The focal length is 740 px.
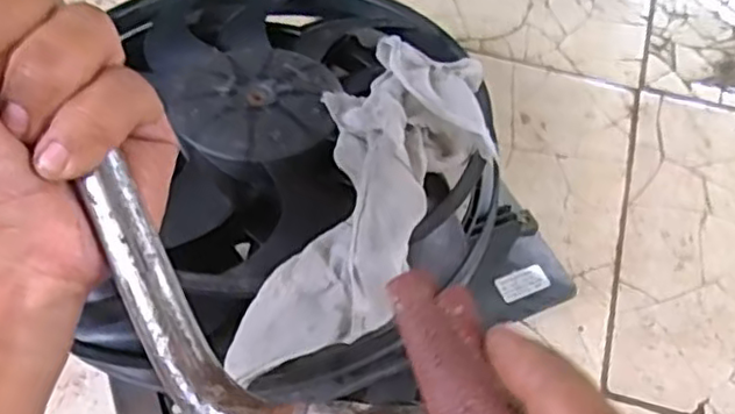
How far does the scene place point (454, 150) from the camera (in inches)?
23.03

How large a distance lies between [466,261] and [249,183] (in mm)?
194

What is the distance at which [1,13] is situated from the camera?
0.214 meters

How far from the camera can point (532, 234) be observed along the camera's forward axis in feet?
2.423

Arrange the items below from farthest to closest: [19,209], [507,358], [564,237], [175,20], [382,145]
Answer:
[564,237], [175,20], [382,145], [19,209], [507,358]

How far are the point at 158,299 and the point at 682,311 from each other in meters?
0.656

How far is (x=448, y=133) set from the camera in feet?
1.914

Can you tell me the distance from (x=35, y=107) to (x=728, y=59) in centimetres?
89.1

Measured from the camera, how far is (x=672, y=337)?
2.429ft

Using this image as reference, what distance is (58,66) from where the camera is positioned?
0.696ft

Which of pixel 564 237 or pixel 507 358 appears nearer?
pixel 507 358

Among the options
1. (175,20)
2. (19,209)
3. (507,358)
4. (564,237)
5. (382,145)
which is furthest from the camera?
(564,237)

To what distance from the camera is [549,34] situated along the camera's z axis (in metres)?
0.924

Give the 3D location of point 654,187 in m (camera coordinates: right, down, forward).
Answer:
(0.319, -0.021, 0.825)

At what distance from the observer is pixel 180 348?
22.8 centimetres

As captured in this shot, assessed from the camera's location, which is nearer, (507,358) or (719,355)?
(507,358)

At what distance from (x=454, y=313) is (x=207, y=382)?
80 millimetres

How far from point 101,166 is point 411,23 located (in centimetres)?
52.7

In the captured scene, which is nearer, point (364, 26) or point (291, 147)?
point (291, 147)

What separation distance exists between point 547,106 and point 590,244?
18.2cm

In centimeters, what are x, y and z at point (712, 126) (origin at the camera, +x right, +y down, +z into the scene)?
(40.1, -9.4, 86.2)

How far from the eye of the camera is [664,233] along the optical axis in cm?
80.0

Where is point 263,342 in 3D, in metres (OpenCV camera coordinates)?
(-0.072, 0.094, 0.513)
